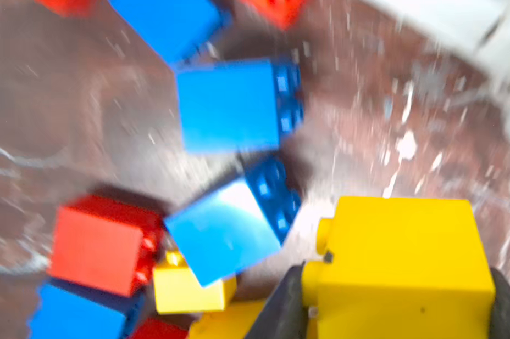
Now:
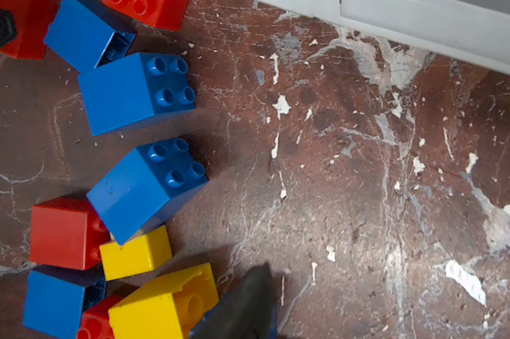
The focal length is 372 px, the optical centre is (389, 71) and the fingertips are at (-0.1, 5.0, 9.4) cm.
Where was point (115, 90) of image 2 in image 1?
[237, 105]
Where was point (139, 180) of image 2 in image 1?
[246, 220]
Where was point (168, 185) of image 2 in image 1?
[279, 228]
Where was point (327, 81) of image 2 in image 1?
[466, 131]
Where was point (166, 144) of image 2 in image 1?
[267, 169]
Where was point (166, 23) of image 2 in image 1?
[290, 22]
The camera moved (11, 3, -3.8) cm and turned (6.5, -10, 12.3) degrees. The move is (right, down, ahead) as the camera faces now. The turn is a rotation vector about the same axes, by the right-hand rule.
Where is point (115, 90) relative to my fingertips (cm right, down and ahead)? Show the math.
Match in image 1: (237, 105)
Lens distortion: small
Corrected for the turn = (237, 105) rotated by (-6.5, 10, -12.3) degrees = (320, 169)
Disparity in x = 320 - 115 = 205 px
Pixels from centre = 320 - 389 = -69 px
Depth = (focal length · move right - pixels from centre · move ahead) / disparity = (372 · 11 - (-69) · (-3.8)) / 205 = (4092 - 262.2) / 205 = 3829.8 / 205 = 18.7 cm
Right of the camera = (x - centre x) · depth / focal length = (115 - 389) · 18.7 / 372 = -13.8 cm
Down from the camera = (y - centre y) · depth / focal length = (90 - 71) · 18.7 / 372 = 1.0 cm
From the fingertips = (right, down, depth) - fingertips = (-13.8, 1.0, 18.7) - (-0.1, 5.0, 9.4) = (-13.7, -4.0, 9.3) cm
Between the fingers? no
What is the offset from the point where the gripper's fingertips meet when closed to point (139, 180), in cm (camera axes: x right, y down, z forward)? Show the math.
Match in image 1: (246, 220)
Lens distortion: small
Corrected for the turn = (246, 220) rotated by (-6.5, 10, -12.3) degrees = (349, 285)
Disparity in x = 349 - 139 = 210 px
Pixels from centre = 349 - 389 = -40 px
Depth = (focal length · move right - pixels from centre · move ahead) / disparity = (372 · 11 - (-40) · (-3.8)) / 210 = (4092 - 152) / 210 = 3940 / 210 = 18.8 cm
Right of the camera ≈ -12.6 cm
Down from the camera ≈ 5.2 cm
From the fingertips = (right, down, depth) - fingertips = (-12.6, 5.2, 18.8) - (-0.1, 5.0, 9.4) = (-12.5, 0.2, 9.4) cm
Between the fingers? no
